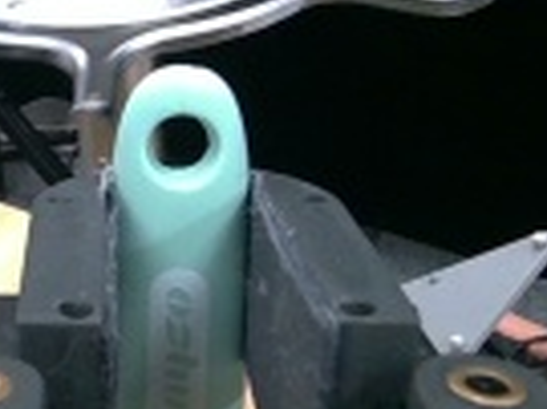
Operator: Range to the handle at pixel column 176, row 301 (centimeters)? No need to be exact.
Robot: approx. 11 cm
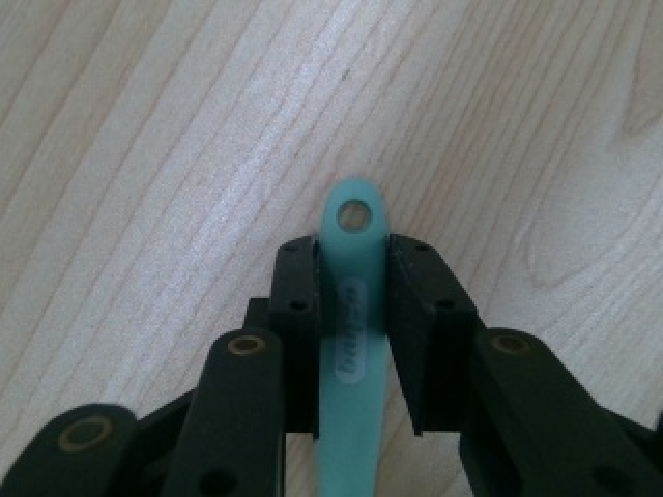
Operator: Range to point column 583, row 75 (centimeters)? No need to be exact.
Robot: approx. 11 cm
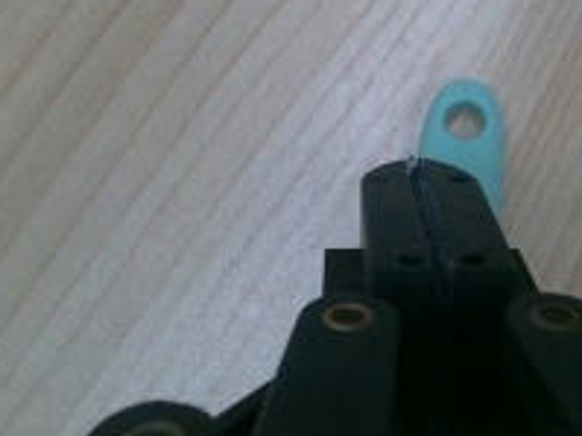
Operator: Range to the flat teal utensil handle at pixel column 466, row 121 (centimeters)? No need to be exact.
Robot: approx. 13 cm
